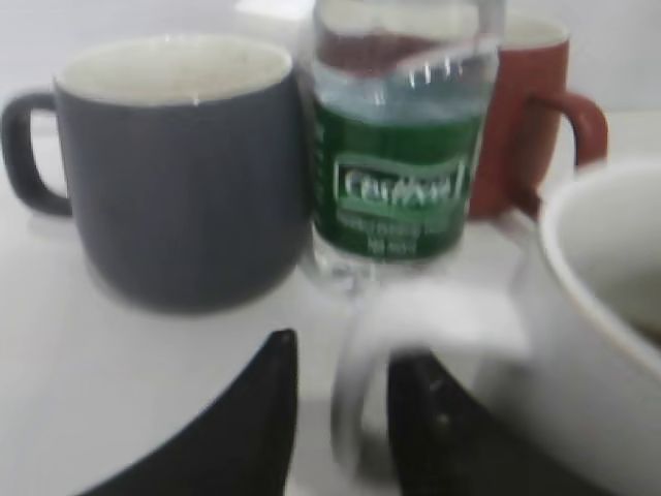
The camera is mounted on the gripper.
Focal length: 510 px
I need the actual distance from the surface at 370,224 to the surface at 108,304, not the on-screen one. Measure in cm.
10.6 centimetres or so.
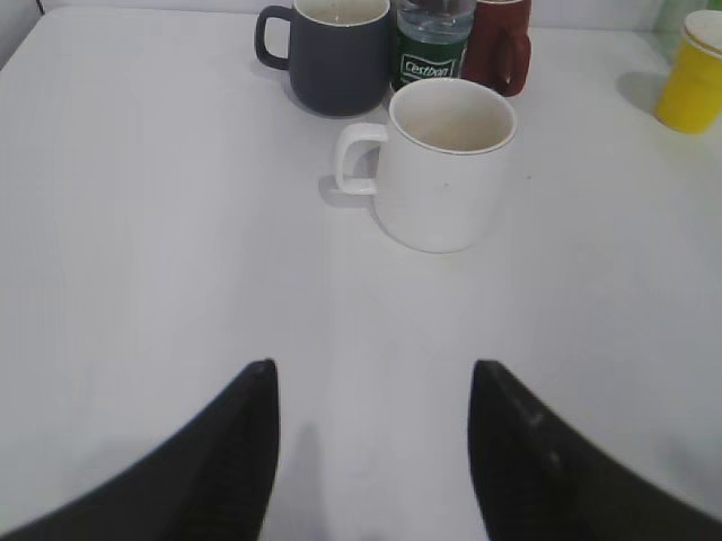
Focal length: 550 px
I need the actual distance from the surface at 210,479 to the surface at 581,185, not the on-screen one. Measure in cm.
42.2 centimetres or so.
